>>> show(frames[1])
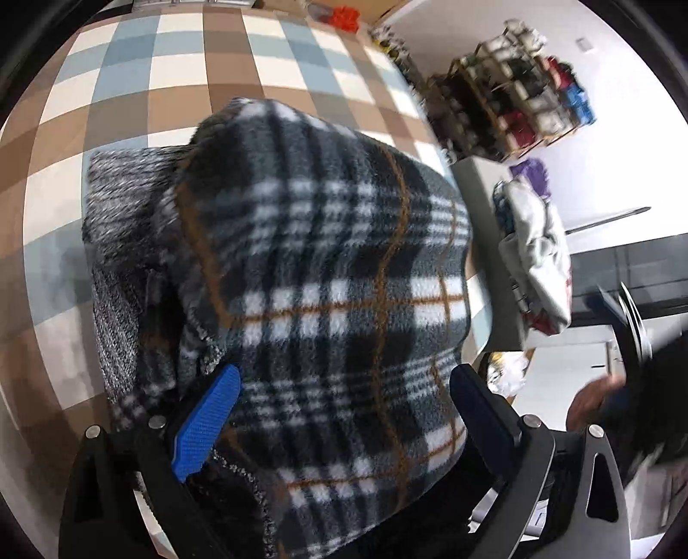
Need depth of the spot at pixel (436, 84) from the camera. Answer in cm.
About 112.4 cm.
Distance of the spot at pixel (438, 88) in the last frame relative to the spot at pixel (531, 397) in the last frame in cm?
~216.3 cm
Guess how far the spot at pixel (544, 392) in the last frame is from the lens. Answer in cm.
Its depth is about 145.2 cm.
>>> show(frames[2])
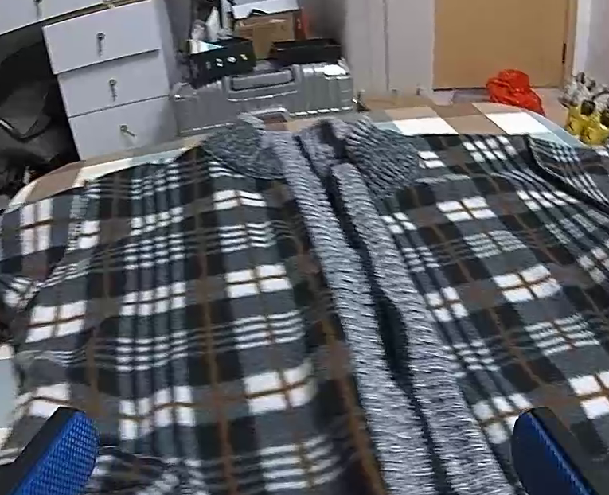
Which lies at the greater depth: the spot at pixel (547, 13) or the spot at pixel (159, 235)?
the spot at pixel (547, 13)
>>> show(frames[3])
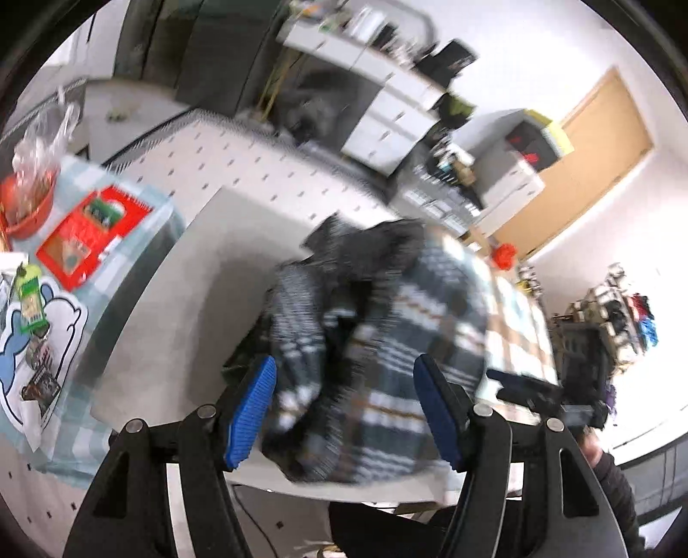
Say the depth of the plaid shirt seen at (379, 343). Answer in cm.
The plaid shirt seen at (379, 343) sits about 14.8 cm away.
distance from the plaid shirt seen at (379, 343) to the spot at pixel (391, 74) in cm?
Straight line: 129.9 cm.
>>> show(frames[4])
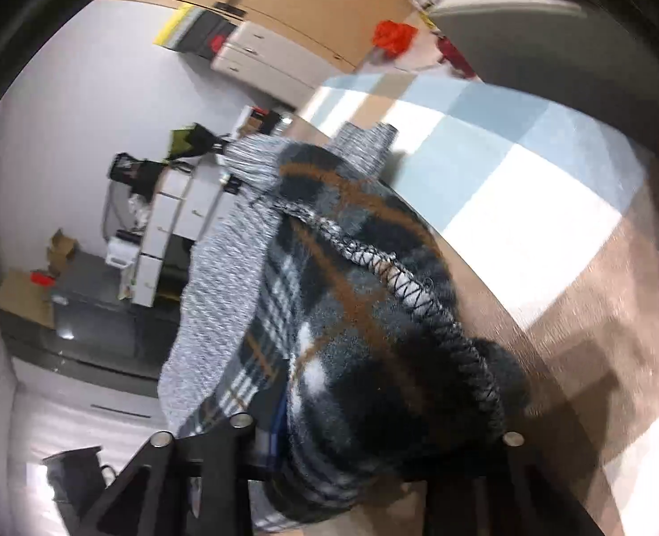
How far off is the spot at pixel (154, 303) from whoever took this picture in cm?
It's roughly 150.0 cm from the lens.
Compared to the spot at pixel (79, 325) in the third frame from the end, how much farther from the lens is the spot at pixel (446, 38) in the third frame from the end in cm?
That's about 144.9 cm.
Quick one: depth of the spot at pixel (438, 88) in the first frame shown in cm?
Roughly 112.9 cm.
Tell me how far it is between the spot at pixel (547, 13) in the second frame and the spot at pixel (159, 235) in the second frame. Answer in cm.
About 200.6 cm.
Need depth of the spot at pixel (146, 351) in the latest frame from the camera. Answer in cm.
Depth: 158.4 cm.
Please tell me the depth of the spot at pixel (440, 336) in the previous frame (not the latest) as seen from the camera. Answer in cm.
Roughly 16.9 cm from the viewpoint.
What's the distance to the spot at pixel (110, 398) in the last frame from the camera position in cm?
I'd say 181.8 cm.
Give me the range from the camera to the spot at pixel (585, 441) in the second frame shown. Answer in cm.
It's roughly 19.2 cm from the lens.
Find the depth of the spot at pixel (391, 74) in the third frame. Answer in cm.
Close to 95.8 cm.
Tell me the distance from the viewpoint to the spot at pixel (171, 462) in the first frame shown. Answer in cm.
Looks like 4.9 cm.
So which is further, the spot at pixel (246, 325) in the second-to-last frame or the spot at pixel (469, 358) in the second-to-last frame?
It's the spot at pixel (246, 325) in the second-to-last frame.
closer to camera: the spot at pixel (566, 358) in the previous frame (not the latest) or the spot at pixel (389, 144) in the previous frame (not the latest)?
Pretty sure it's the spot at pixel (566, 358) in the previous frame (not the latest).
